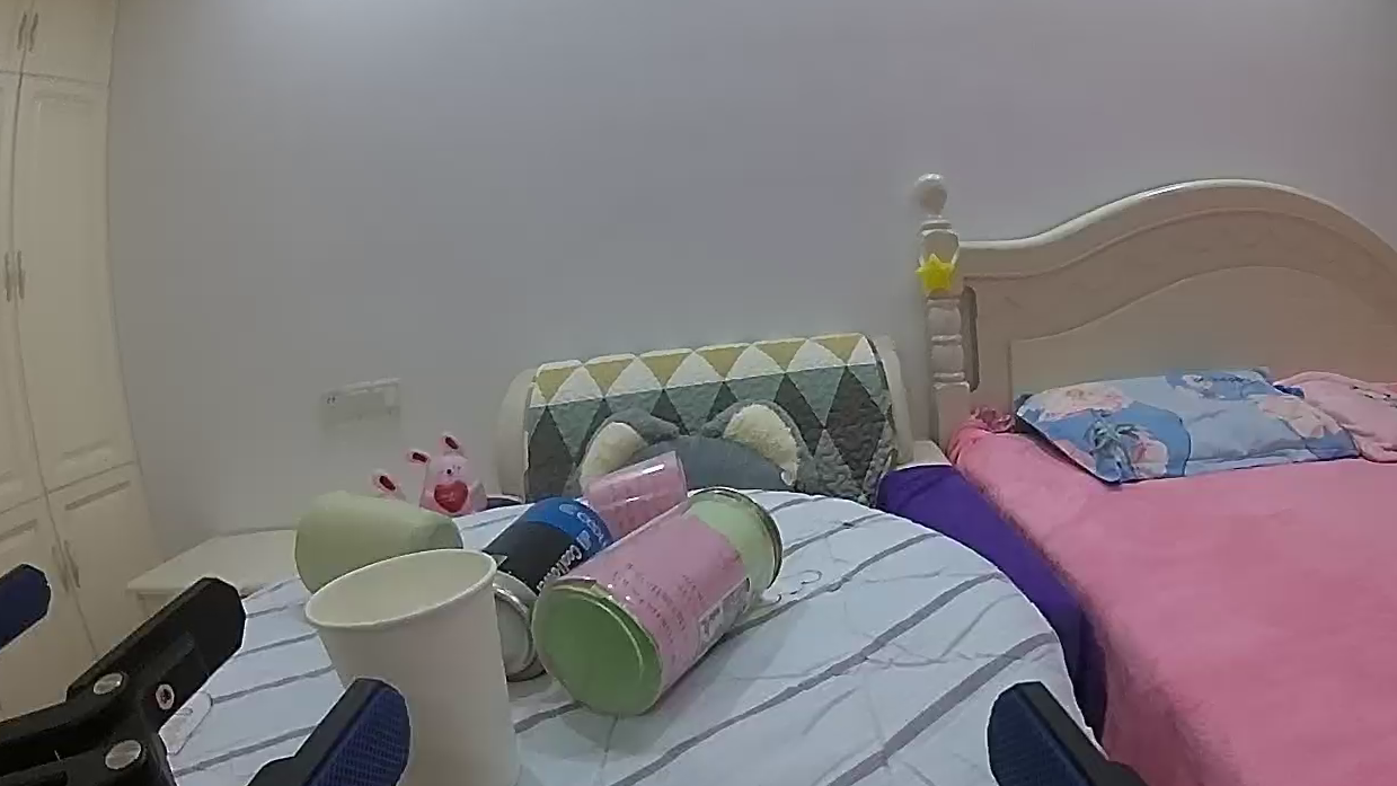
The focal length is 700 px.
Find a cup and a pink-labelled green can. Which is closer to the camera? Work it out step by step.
Cup: at (409, 621), depth ≈ 20.3 cm
Pink-labelled green can: at (622, 626), depth ≈ 27.2 cm
Depths: 20.3 < 27.2
Answer: cup
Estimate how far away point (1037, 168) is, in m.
1.181
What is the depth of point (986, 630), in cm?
31.0
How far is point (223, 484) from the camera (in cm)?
160.9
